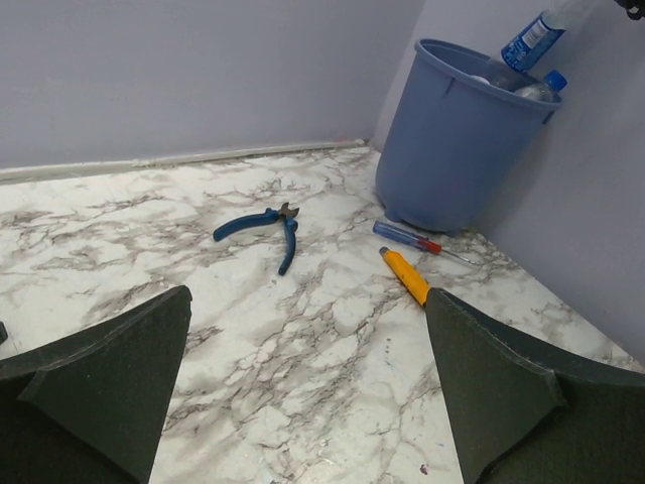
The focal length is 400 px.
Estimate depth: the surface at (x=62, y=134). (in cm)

I'd estimate 56.2 centimetres.

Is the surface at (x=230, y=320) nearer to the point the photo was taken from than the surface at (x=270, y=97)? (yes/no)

yes

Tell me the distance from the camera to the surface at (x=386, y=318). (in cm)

About 53.4 centimetres from the camera.

